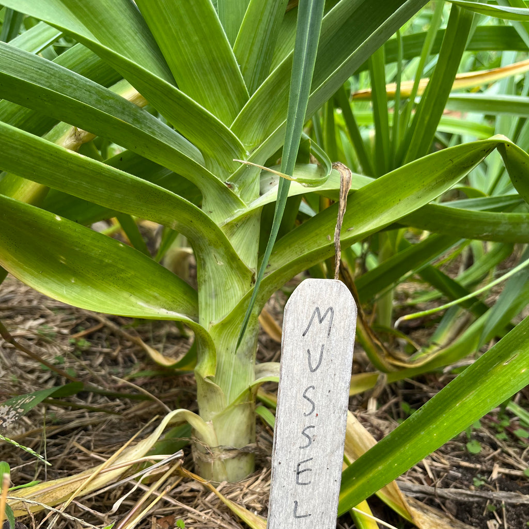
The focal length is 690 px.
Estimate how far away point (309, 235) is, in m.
0.394
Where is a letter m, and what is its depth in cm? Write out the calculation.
Pixel: (321, 319)
Opposite edges: (302, 335), (333, 310)
Size in pixels = sqrt((333 - 302)^2 + (335 - 310)^2) = 40 px
Real size: about 1.9 cm
Distance = focal length * real size / size in pixels = 690 * 1.9 / 40 = 32.8 cm
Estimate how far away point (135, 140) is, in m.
0.351
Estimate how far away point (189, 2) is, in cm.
33.4
